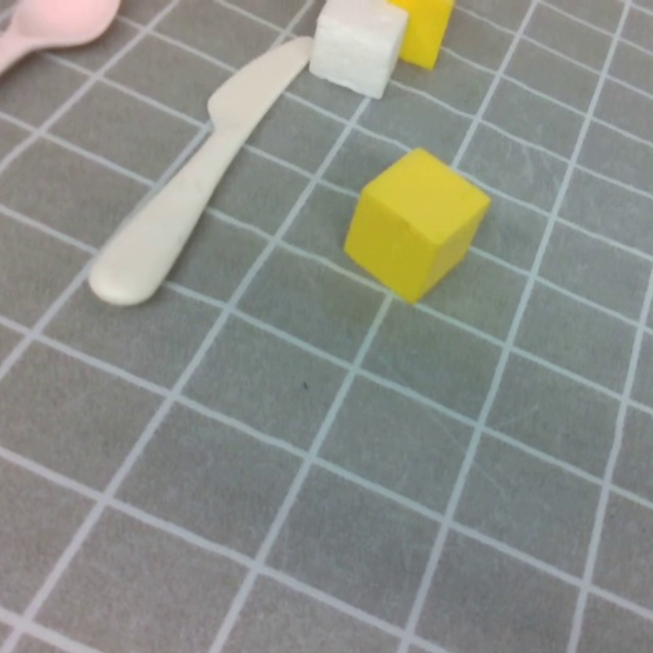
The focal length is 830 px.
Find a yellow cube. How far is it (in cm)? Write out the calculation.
Position in the image: (418, 227)
Endpoints: (374, 276), (451, 170)
Apparent span = sqrt((451 - 374)^2 + (276 - 170)^2) = 131 px
Physical span ≈ 4.8 cm
Distance from the camera = focal length * physical span / apparent span = 830 * 4.8 / 131 = 30.4 cm
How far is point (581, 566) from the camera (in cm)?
27.3
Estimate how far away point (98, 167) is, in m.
0.315
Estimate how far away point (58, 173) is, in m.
0.309
